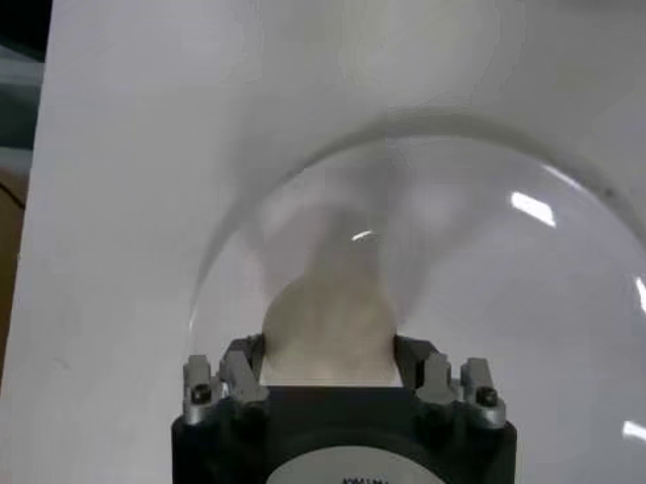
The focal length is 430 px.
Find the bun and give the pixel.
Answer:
(330, 322)

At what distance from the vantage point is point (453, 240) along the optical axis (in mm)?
291

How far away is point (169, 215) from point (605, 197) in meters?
0.30

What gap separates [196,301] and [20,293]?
0.14m

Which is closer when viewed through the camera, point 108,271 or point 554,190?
point 554,190

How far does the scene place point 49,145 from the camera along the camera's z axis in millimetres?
303

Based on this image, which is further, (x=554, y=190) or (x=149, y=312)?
(x=149, y=312)

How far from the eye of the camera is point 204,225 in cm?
30.1

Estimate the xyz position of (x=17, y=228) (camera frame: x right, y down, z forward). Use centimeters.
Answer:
(-78.0, -3.5, 106.6)

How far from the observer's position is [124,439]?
30.4cm

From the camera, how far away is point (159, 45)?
301 mm

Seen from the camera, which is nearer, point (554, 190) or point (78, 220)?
point (554, 190)

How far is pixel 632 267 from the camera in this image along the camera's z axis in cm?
27.7

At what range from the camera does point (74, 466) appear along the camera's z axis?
0.998 ft

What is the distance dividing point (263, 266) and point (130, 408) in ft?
0.48

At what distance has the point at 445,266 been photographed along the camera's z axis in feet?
0.96

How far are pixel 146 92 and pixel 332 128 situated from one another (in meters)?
0.14

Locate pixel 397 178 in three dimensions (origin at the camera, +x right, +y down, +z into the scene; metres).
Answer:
(0.048, -0.041, 0.277)
